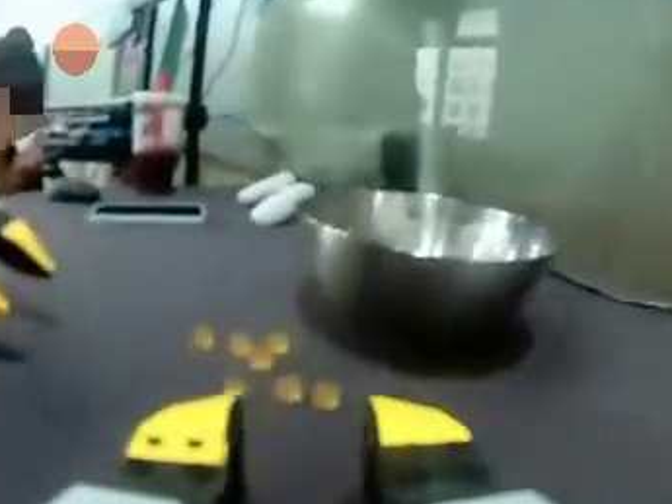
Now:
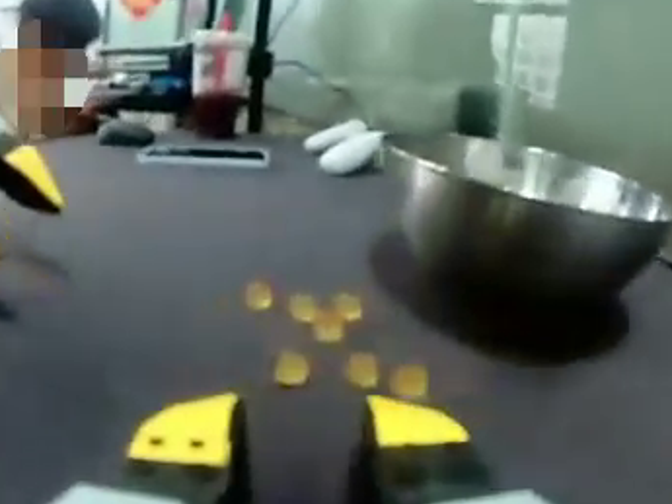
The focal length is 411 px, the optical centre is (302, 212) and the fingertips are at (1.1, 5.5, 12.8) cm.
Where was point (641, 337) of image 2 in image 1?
[546, 349]
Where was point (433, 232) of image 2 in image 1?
[342, 282]
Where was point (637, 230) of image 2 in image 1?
[515, 270]
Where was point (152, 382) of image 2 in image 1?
[122, 412]
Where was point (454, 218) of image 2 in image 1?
[356, 272]
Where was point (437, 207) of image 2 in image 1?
[342, 262]
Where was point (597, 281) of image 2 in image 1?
[480, 311]
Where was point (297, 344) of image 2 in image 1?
[237, 373]
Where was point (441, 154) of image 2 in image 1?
[349, 212]
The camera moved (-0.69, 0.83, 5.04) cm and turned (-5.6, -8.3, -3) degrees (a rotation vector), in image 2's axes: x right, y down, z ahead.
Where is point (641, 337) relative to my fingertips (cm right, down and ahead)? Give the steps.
Same point in image 1: (546, 349)
Lens distortion: too large to triangulate
Depth by eye ≈ 19.7 cm
Right of the camera ≈ 22.9 cm
Down from the camera ≈ 8.4 cm
Offset = (right, down, depth) - fingertips = (22.9, 8.4, 19.7) - (1.1, 5.5, 12.8) = (21.8, 2.9, 6.9) cm
If I closed now, would that point be between the fingertips? no
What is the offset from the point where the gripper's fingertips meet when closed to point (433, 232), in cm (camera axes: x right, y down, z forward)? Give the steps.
Same point in image 1: (342, 282)
Lens distortion: too large to triangulate
Depth by eye ≈ 20.3 cm
Right of the camera ≈ 6.7 cm
Down from the camera ≈ 1.0 cm
Offset = (right, down, depth) - fingertips = (6.7, 1.0, 20.3) - (1.1, 5.5, 12.8) = (5.6, -4.5, 7.5) cm
If I closed now, would that point be between the fingertips? no
